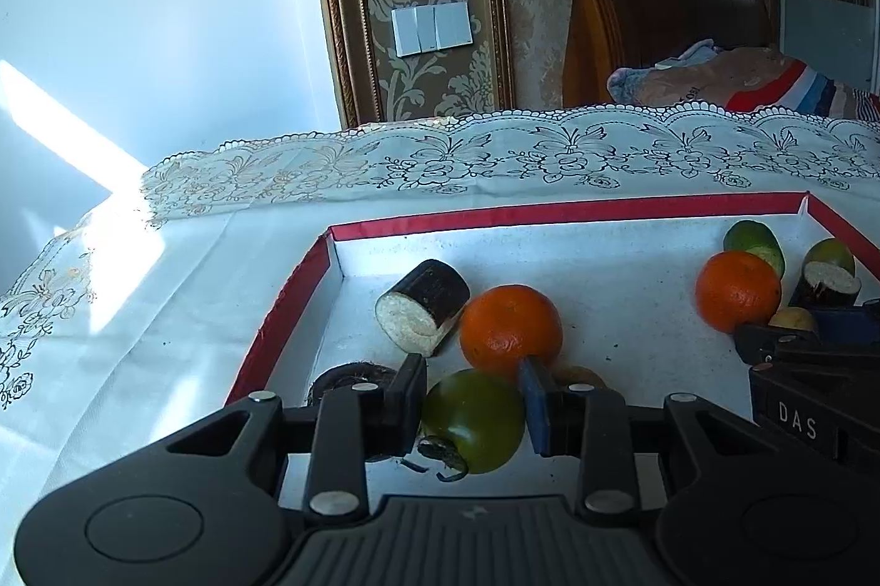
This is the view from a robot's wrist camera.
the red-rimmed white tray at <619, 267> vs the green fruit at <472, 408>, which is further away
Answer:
Probably the red-rimmed white tray.
